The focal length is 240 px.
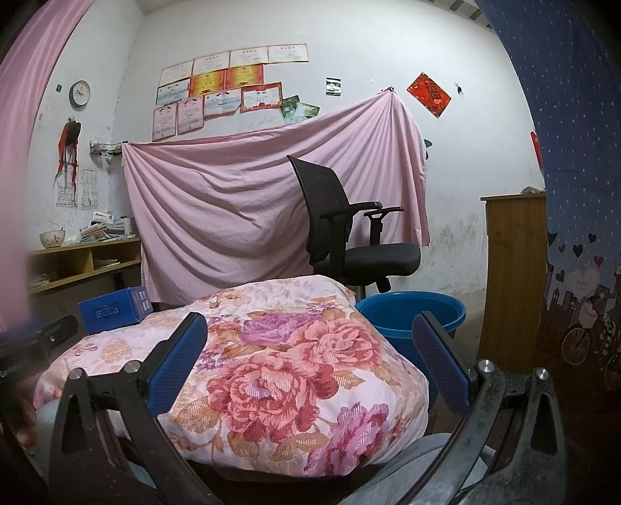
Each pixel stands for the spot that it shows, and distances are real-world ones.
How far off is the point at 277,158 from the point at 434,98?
136.1 centimetres

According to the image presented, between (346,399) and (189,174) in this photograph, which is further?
(189,174)

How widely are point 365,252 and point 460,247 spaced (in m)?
1.052

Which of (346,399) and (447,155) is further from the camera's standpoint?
(447,155)

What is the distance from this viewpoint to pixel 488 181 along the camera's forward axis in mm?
1517

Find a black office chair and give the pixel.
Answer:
(349,237)

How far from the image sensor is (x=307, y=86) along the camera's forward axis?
1.348 metres

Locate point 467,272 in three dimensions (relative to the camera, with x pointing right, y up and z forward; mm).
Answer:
(1284, -201, 1577)

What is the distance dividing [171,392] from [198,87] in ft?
6.049

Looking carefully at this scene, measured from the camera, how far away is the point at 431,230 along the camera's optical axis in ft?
4.962

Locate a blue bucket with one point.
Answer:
(411, 315)

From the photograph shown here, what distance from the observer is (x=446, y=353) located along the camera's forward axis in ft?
0.232

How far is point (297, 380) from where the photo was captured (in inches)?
8.81

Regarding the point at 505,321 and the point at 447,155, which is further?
the point at 447,155

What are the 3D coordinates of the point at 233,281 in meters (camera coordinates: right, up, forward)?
(-0.421, -0.196, 1.339)

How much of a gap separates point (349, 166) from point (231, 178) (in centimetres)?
70.4

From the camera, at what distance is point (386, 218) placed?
4.694ft

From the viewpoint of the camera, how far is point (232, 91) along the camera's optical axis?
4.305 ft

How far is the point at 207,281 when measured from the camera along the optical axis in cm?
132.3
